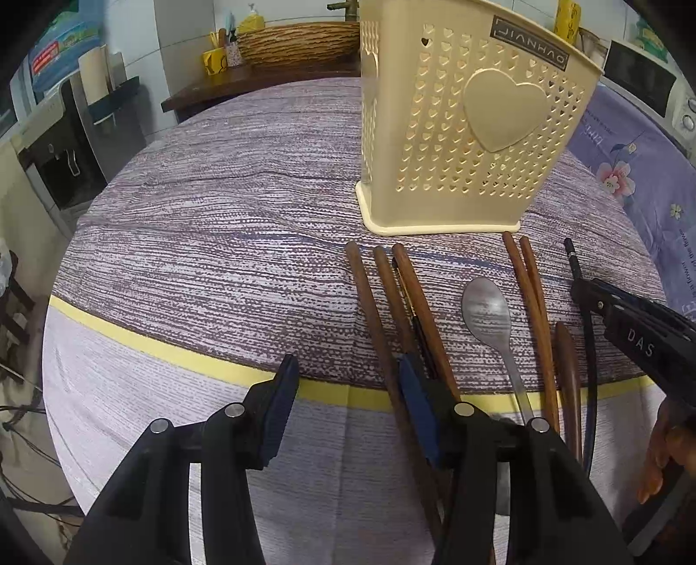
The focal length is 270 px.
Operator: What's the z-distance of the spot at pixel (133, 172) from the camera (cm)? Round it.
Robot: ~23 cm
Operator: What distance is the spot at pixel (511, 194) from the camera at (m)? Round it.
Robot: ~0.15 m
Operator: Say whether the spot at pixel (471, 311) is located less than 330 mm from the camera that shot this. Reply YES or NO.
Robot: YES
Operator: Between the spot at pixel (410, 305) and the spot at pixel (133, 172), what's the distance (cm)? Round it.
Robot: ~36 cm
